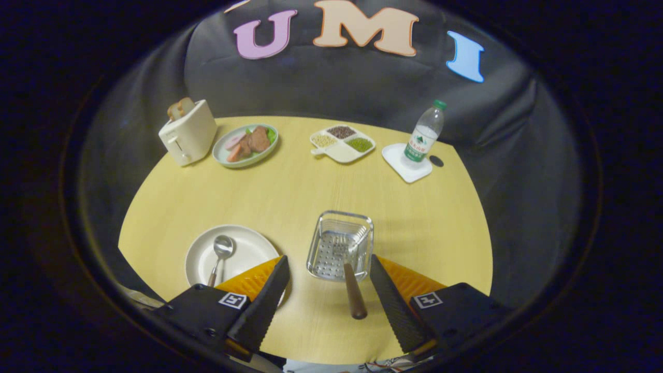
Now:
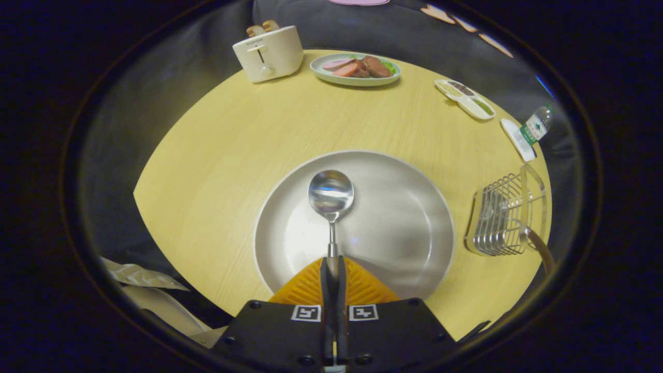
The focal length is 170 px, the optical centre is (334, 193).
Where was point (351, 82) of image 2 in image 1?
[236, 165]
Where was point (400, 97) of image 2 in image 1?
[272, 167]
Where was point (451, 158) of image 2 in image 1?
[303, 213]
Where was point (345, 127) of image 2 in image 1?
[229, 206]
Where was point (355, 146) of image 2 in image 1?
[233, 220]
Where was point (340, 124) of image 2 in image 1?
[226, 204]
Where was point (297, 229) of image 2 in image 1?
[208, 273]
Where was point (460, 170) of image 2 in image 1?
[312, 221]
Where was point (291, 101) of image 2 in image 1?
[201, 186]
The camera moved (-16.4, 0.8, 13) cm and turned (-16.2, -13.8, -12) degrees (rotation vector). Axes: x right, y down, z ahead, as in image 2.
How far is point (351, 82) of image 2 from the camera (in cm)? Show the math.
Same point in image 1: (236, 165)
Lens distortion: too large to triangulate
Depth ≈ 25.7 cm
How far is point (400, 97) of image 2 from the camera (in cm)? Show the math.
Same point in image 1: (272, 167)
Lens distortion: too large to triangulate
Depth ≈ 27.1 cm
